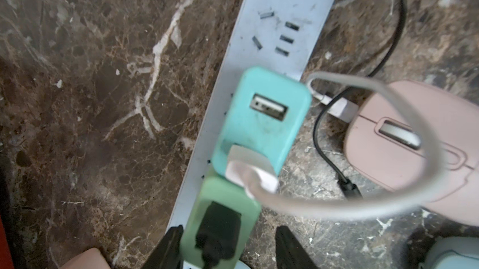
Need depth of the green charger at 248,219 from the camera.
72 millimetres or so.
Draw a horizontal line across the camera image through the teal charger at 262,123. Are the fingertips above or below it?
In the camera image, the fingertips are below the teal charger at 262,123.
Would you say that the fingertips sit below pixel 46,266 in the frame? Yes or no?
No.
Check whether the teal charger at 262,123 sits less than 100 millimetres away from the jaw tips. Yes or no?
yes
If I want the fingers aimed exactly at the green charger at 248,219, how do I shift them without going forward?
Move 7 millimetres right and 27 millimetres up.
